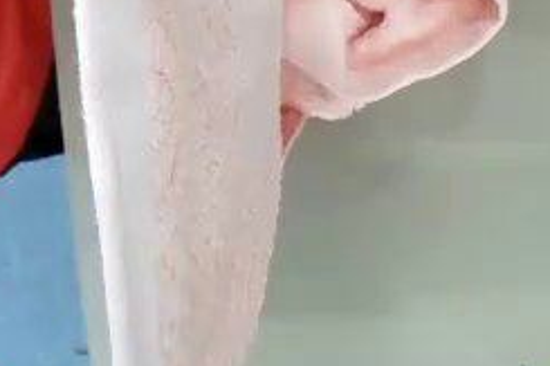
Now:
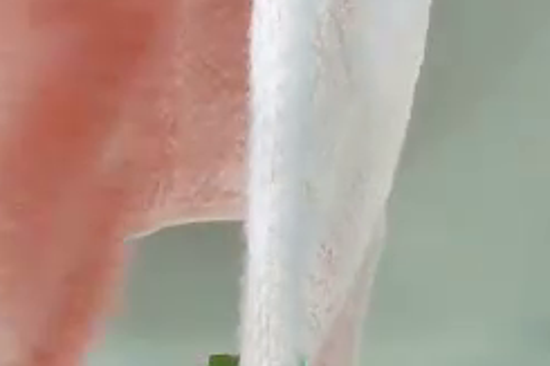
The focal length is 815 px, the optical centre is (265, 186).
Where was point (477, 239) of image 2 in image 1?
[478, 219]
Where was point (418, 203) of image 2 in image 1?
[423, 191]
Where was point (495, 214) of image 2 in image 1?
[492, 196]
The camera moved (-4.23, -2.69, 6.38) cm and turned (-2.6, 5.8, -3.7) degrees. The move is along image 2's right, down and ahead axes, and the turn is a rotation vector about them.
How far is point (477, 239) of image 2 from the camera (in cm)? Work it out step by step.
Match in image 1: (478, 219)
Lens distortion: small
Without the rotation = (478, 219) rotated by (2.6, -5.8, 3.7) degrees = (390, 192)
Parallax in x = 390 - 477 = -87 px
Pixels from centre = 390 - 265 = 125 px
Depth = (focal length · move right - pixels from centre · move ahead) / parallax = (815 · (-4.23) - 125 · 6.38) / (-87) = (-3447.45 - 797.5) / (-87) = -4244.95 / (-87) = 48.8 cm
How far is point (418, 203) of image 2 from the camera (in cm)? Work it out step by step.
Match in image 1: (423, 191)
Lens distortion: small
Without the rotation = (423, 191) rotated by (2.6, -5.8, 3.7) degrees = (339, 162)
Parallax in x = 339 - 418 = -79 px
Pixels from centre = 339 - 265 = 74 px
Depth = (focal length · move right - pixels from centre · move ahead) / parallax = (815 · (-4.23) - 74 · 6.38) / (-79) = (-3447.45 - 472.12) / (-79) = -3919.57 / (-79) = 49.6 cm
